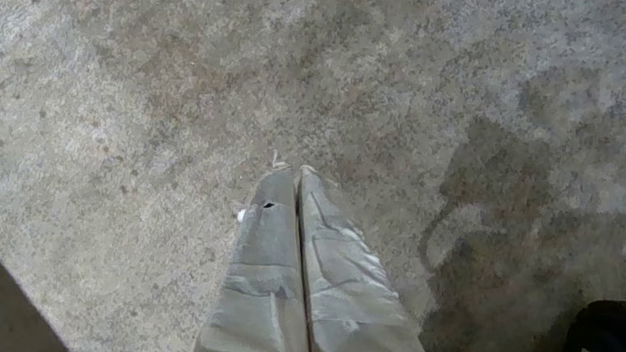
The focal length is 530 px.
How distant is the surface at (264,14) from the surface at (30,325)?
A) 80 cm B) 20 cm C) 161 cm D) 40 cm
D) 40 cm
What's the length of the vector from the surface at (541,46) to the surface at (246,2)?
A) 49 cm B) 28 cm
B) 28 cm
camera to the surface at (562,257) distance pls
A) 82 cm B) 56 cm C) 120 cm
B) 56 cm
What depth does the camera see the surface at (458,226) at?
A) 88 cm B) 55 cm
B) 55 cm
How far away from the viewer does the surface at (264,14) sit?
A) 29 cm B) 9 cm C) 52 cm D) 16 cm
C) 52 cm
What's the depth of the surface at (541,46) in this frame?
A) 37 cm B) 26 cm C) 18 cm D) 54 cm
D) 54 cm
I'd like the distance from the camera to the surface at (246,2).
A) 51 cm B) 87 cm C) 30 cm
A) 51 cm
